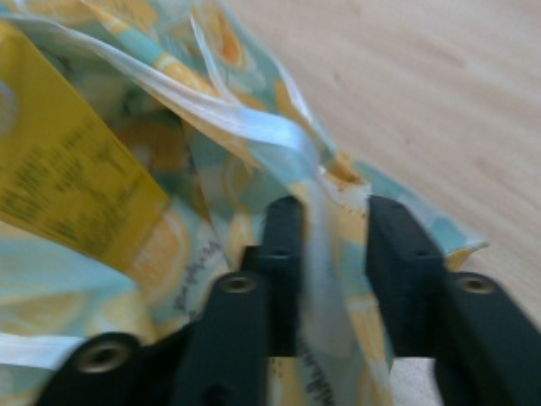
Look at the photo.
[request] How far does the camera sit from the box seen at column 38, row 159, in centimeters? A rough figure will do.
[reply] It's 11 cm away.
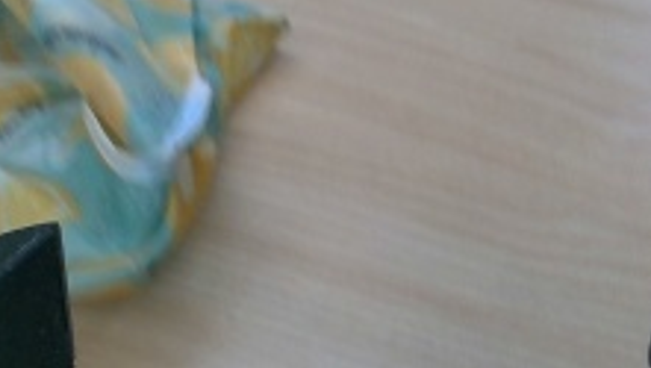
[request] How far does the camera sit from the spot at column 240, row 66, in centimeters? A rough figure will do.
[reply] It's 26 cm away.
